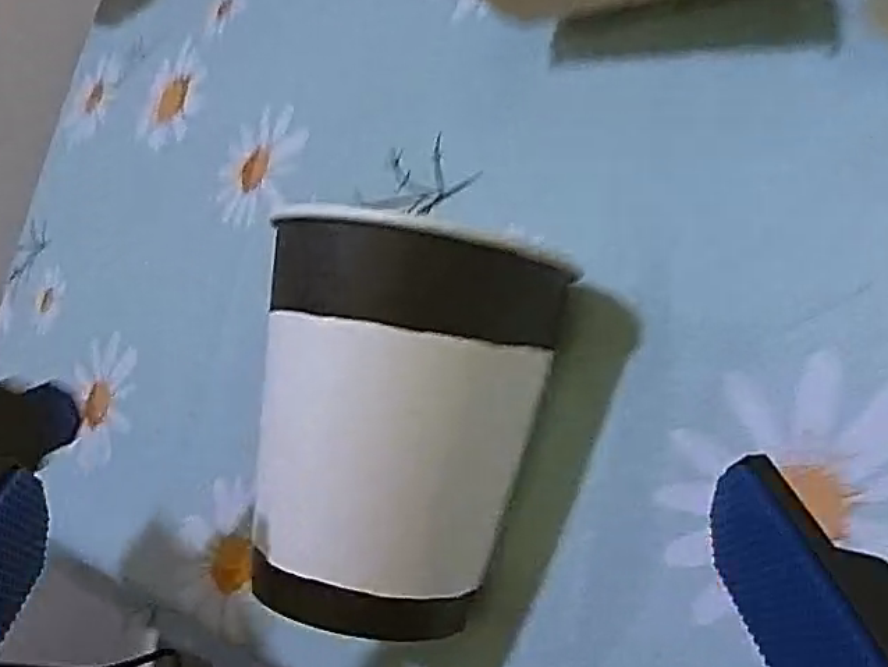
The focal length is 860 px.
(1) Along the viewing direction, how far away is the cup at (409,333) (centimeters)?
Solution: About 17.0 centimeters.
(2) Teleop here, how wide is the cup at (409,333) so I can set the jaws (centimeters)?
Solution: About 5.9 centimeters.
